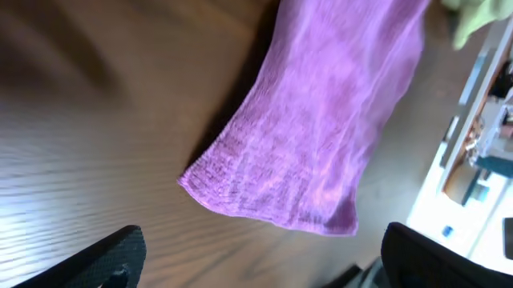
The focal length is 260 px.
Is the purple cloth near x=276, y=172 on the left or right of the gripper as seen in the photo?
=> Right.
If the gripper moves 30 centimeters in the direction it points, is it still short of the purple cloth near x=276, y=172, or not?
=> No
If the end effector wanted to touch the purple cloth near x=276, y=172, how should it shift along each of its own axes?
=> 1.7 centimeters to the right / 5.7 centimeters down / 13.5 centimeters forward.
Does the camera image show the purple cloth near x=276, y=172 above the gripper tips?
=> Yes.
